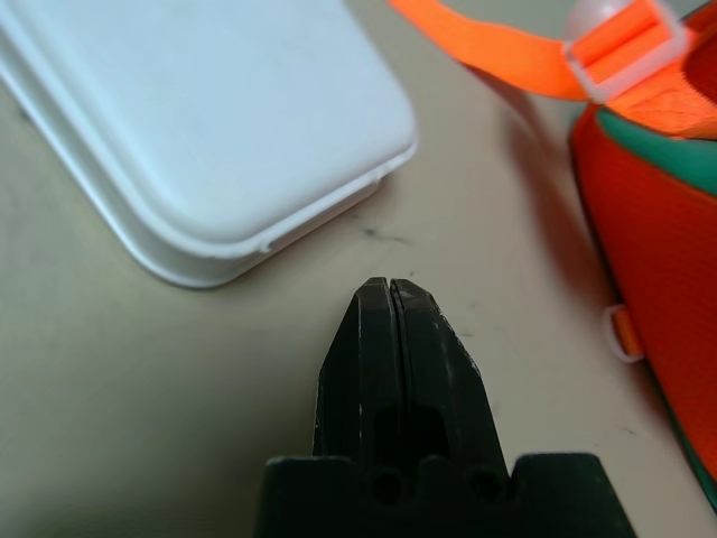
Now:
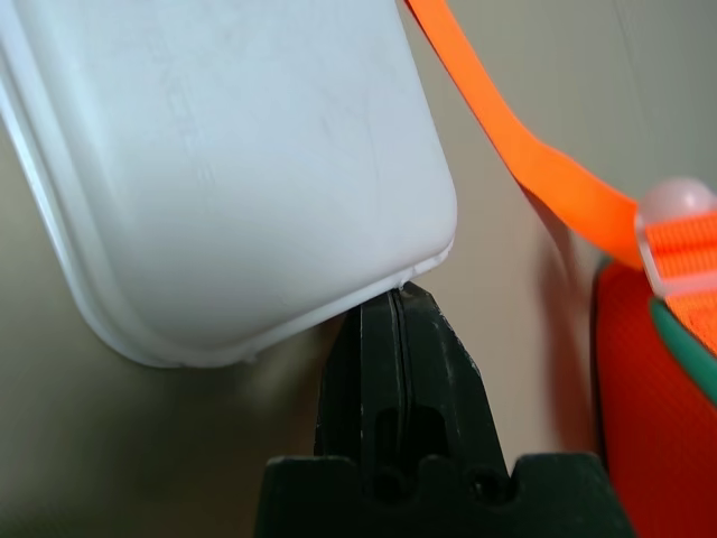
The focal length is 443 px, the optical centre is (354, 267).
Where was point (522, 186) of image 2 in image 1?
[468, 66]
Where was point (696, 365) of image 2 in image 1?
[645, 146]
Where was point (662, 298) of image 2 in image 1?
[604, 104]
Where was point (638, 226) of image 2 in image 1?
[564, 51]
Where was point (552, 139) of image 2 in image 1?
[487, 19]
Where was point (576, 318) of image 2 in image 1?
[557, 175]
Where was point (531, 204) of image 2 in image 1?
[479, 80]
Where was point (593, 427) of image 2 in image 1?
[602, 270]
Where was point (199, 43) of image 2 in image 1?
out of view
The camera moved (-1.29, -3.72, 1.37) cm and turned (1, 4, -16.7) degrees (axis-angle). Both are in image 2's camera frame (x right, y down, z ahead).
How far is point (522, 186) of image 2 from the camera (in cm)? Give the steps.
In image 1: (468, 66)
Lens distortion: small
With the camera's turn undone = (468, 66) rotated by (-1, -4, 16.7) degrees = (485, 115)
Shift in y = 115 - 186 = -71 px
Pixels from centre = 115 - 267 = -152 px
Depth = (focal length * move down - pixels from centre * move ahead) / shift = (443 * (-3.72) - (-152) * 1.37) / (-71) = (-1647.96 - (-208.24)) / (-71) = -1439.72 / (-71) = 20.3 cm
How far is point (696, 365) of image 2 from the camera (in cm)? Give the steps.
In image 1: (645, 146)
Lens distortion: small
With the camera's turn undone = (645, 146) rotated by (-1, -4, 16.7) degrees = (622, 239)
Shift in y = 239 - 365 = -126 px
Pixels from centre = 239 - 267 = -28 px
Depth = (focal length * move down - pixels from centre * move ahead) / shift = (443 * (-3.72) - (-28) * 1.37) / (-126) = (-1647.96 - (-38.36)) / (-126) = -1609.6 / (-126) = 12.8 cm
